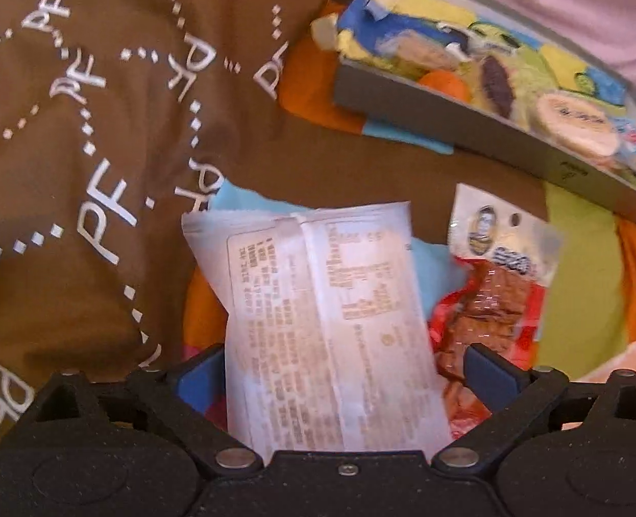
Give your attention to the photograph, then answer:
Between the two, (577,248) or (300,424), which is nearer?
(300,424)

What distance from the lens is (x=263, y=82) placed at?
21.2cm

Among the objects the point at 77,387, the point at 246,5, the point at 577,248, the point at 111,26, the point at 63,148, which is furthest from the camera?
the point at 577,248

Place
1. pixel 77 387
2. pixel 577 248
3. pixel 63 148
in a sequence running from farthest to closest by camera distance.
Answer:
pixel 577 248, pixel 63 148, pixel 77 387

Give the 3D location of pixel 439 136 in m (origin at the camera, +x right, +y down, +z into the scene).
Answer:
(0.077, -0.079, 0.229)

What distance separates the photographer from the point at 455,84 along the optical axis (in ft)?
0.69

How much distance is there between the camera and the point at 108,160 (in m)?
0.14

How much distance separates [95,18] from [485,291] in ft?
0.83

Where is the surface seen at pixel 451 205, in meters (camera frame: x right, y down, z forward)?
(0.078, -0.031, 0.213)

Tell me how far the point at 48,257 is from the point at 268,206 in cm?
11.0

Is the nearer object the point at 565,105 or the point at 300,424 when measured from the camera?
the point at 300,424

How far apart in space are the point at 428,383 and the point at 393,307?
34mm

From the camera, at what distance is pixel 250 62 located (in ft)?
0.67

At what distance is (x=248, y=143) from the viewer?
20.9 centimetres

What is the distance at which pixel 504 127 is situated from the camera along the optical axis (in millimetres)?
204

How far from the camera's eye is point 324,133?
0.23 meters

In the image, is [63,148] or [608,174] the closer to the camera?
[63,148]

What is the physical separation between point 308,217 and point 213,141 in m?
0.07

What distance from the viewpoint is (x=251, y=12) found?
0.637ft

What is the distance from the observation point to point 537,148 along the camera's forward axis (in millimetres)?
208

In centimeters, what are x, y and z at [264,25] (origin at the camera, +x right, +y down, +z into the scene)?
(-3.5, -14.1, 20.1)

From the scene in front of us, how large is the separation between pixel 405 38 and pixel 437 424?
0.786ft

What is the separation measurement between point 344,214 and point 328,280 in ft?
0.10
